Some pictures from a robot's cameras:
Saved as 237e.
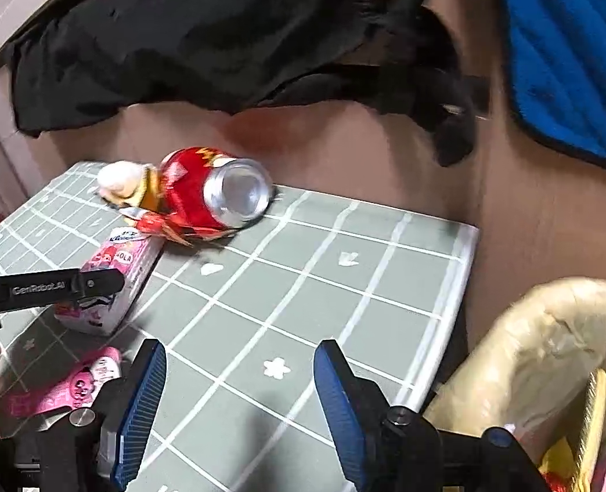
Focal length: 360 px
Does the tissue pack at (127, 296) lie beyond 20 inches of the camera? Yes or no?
No.
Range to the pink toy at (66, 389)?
7.1 inches.
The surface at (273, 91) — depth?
10.5 inches.
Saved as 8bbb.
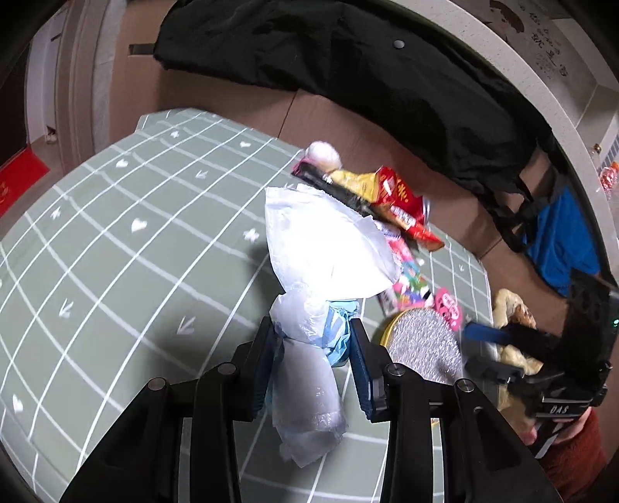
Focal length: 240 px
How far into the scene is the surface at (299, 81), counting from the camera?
10.7 inches.
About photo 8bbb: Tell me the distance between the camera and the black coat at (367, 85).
9.6 inches.
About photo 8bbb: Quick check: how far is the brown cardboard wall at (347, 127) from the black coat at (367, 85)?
3.1 inches.
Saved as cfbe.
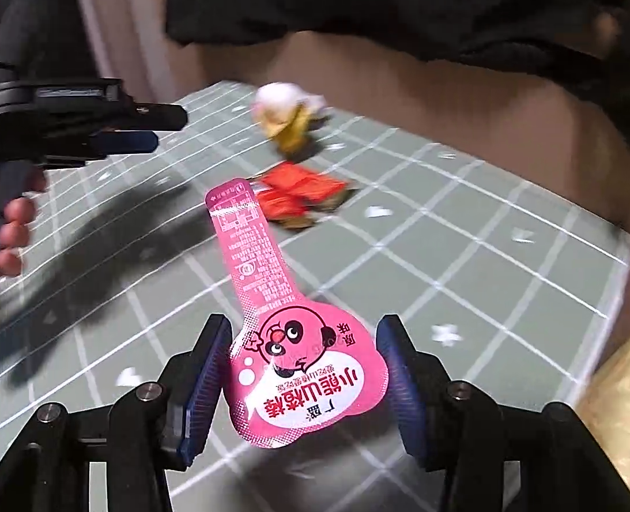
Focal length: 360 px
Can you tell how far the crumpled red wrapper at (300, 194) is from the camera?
10.5 inches.
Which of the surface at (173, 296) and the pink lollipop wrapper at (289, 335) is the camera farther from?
The surface at (173, 296).
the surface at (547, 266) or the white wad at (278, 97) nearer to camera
The surface at (547, 266).
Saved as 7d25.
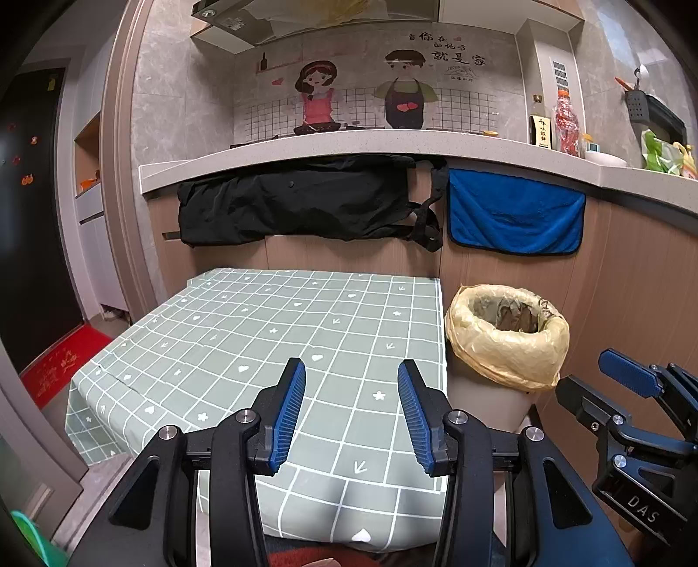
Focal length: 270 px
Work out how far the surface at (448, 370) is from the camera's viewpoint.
18.8 inches.
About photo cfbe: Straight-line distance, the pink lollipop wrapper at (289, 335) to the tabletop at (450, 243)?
6.0 inches.
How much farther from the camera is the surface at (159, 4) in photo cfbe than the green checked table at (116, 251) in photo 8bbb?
18.1 inches.
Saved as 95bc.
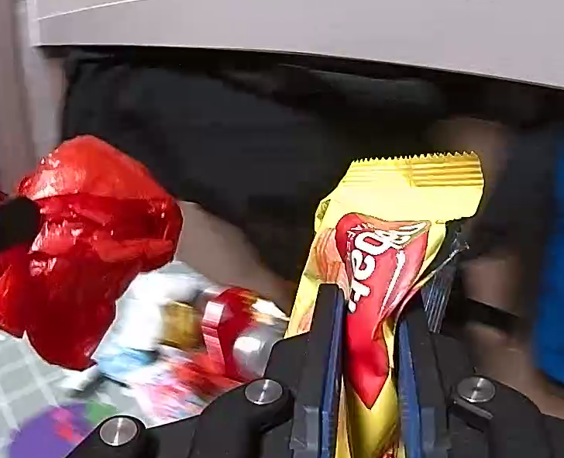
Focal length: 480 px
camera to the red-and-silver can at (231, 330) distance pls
17.7 inches.
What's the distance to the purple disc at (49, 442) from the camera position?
13.0 inches.
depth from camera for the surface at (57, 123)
36.3 inches.
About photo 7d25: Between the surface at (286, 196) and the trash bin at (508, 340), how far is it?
21.3 inches.
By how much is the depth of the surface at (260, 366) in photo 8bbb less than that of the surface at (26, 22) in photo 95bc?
28.0 inches.
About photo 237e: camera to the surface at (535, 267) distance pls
10.1 inches.
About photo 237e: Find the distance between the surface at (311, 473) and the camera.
6.0 inches.
